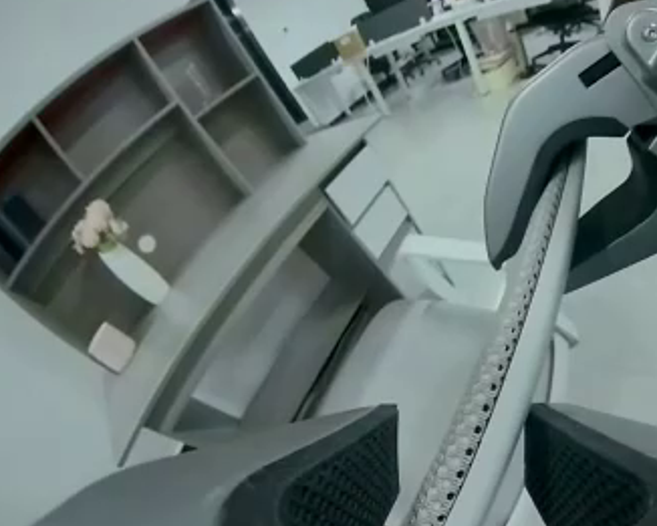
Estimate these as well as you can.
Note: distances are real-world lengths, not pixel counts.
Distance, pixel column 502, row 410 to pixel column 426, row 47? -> Just about 174.2 inches.
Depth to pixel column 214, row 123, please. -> I'd estimate 37.9 inches.
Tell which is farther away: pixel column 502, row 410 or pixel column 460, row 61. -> That would be pixel column 460, row 61.
